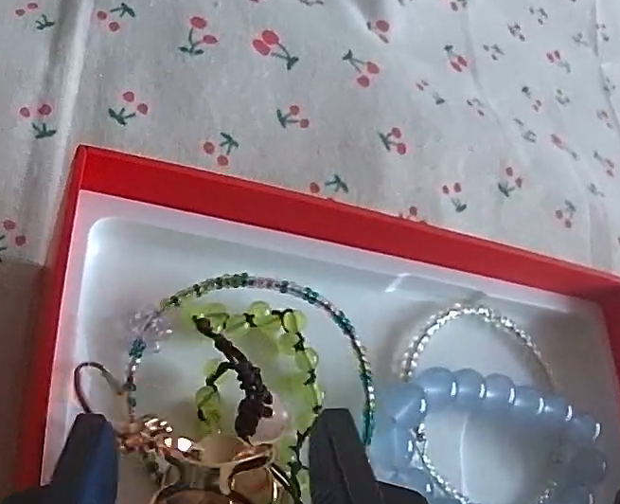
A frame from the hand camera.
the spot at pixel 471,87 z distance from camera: 31cm
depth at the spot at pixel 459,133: 28cm
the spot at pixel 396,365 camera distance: 18cm
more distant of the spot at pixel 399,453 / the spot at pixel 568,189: The spot at pixel 568,189
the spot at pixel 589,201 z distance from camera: 30cm
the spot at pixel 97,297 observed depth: 15cm
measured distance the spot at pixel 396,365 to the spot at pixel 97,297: 8cm
